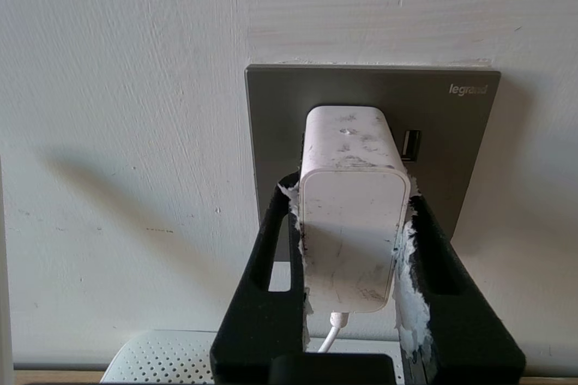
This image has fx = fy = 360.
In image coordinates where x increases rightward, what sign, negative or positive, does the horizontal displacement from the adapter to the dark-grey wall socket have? Positive.
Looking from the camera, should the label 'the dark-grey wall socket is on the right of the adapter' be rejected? No.
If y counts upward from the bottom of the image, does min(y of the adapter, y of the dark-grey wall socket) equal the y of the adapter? Yes.
